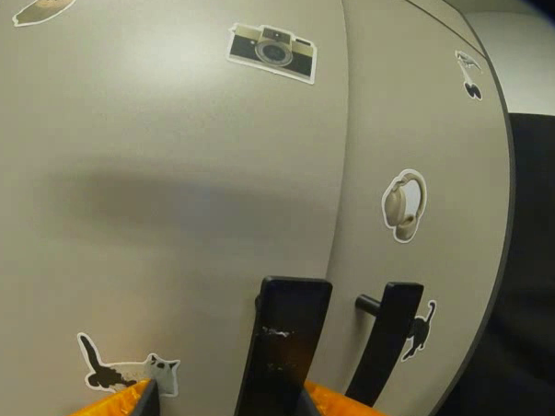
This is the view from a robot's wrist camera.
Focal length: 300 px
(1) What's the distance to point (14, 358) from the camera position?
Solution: Measured from the camera, point (14, 358) is 0.080 m away.
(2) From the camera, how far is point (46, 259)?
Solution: Point (46, 259) appears at a camera distance of 0.091 m.
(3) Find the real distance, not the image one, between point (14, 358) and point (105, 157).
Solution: In the real scene, point (14, 358) and point (105, 157) are separated by 0.119 m, point to point.
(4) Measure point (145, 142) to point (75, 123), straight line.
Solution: The distance from point (145, 142) to point (75, 123) is 0.033 m.
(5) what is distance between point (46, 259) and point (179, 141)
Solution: The actual distance between point (46, 259) and point (179, 141) is close to 0.079 m.
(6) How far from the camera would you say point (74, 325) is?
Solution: The camera is separated from point (74, 325) by 0.095 m.
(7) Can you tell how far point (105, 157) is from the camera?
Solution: Relative to the camera, point (105, 157) sits at a depth of 0.102 m.
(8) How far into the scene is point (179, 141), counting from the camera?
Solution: The camera's distance to point (179, 141) comes out to 0.114 m.
